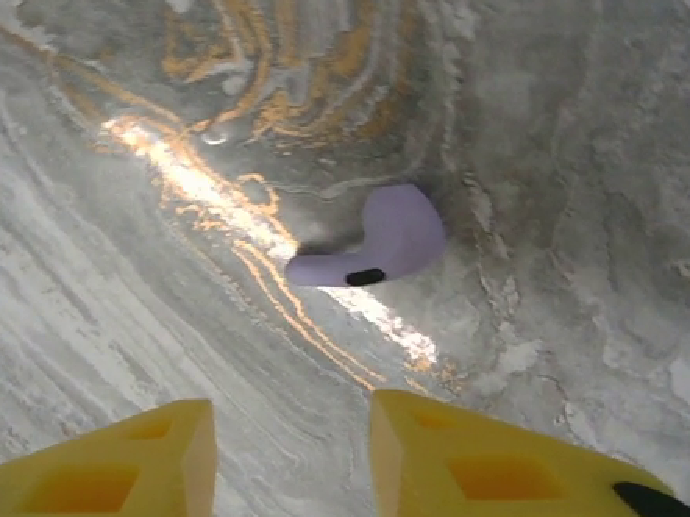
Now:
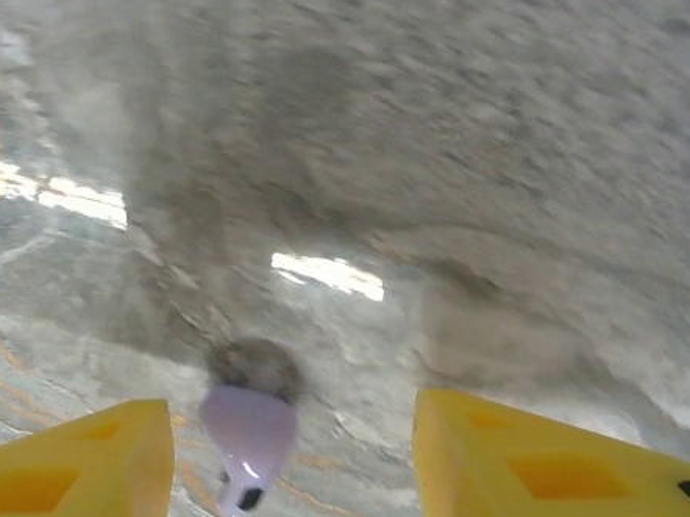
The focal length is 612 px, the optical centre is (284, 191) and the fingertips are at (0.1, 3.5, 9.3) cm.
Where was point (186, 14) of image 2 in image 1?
[625, 41]
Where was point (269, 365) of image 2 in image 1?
[531, 344]
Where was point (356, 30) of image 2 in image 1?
out of view
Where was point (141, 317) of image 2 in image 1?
[443, 268]
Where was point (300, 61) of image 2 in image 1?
out of view
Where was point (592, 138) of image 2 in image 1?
out of view
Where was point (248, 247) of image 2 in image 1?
[571, 239]
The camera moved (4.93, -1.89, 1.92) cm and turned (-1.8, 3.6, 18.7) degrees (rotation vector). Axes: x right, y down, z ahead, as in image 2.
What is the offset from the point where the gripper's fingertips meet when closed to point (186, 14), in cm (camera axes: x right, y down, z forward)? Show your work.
Match in image 1: (625, 41)
Lens distortion: small
Without the rotation = (625, 41) rotated by (1.8, -3.6, -18.7) degrees = (513, -68)
Parallax in x = 513 - 186 = 327 px
Pixels from centre = 513 - 284 = 229 px
Depth = (focal length · move right - pixels from centre · move ahead) / parallax = (612 · 4.93 - 229 · 1.92) / 327 = (3017.16 - 439.68) / 327 = 2577.48 / 327 = 7.9 cm
Right of the camera = (x - centre x) · depth / focal length = (186 - 284) · 7.9 / 612 = -1.3 cm
Down from the camera = (y - centre y) · depth / focal length = (14 - 191) · 7.9 / 612 = -2.3 cm
From the fingertips = (right, down, depth) - fingertips = (-1.3, -2.3, 7.9) - (0.1, 3.5, 9.3) = (-1.4, -5.8, -1.4) cm
Between the fingers? no
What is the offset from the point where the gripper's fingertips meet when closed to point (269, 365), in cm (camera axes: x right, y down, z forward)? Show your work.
Match in image 1: (531, 344)
Lens distortion: small
Without the rotation = (531, 344) rotated by (1.8, -3.6, -18.7) degrees = (518, 242)
Parallax in x = 518 - 269 = 249 px
Pixels from centre = 518 - 284 = 234 px
Depth = (focal length · move right - pixels from centre · move ahead) / parallax = (612 · 4.93 - 234 · 1.92) / 249 = (3017.16 - 449.28) / 249 = 2567.88 / 249 = 10.3 cm
Right of the camera = (x - centre x) · depth / focal length = (269 - 284) · 10.3 / 612 = -0.3 cm
Down from the camera = (y - centre y) · depth / focal length = (365 - 191) · 10.3 / 612 = 2.9 cm
From the fingertips = (right, down, depth) - fingertips = (-0.3, 2.9, 10.3) - (0.1, 3.5, 9.3) = (-0.4, -0.6, 1.0) cm
Between the fingers? maybe
